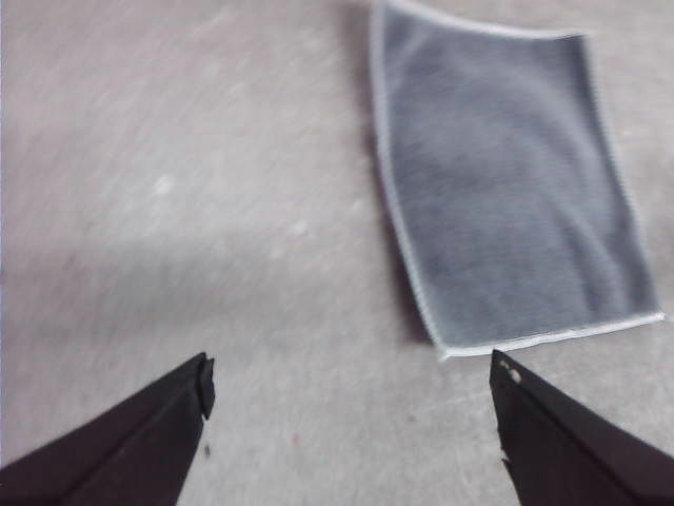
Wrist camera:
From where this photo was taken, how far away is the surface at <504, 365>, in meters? 0.12 m
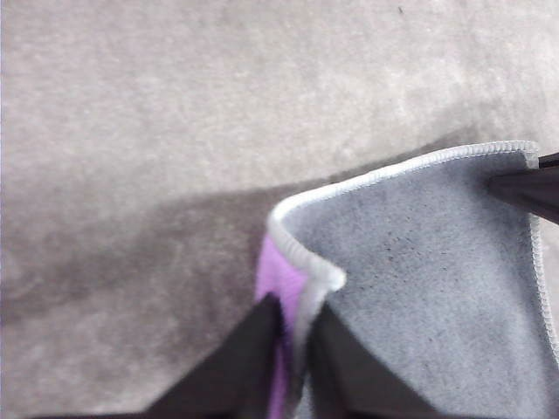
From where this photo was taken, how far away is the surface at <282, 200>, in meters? 0.17 m
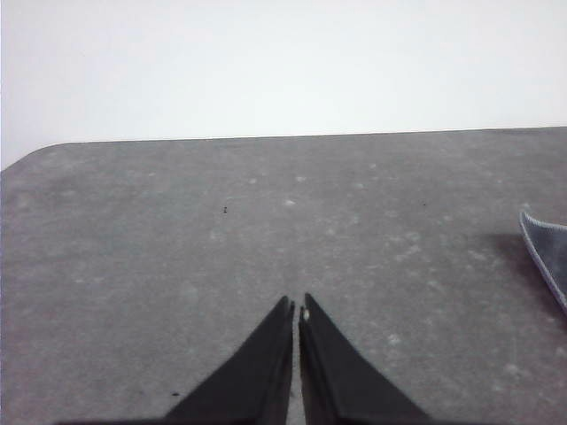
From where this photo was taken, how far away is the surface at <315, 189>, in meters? 0.53 m
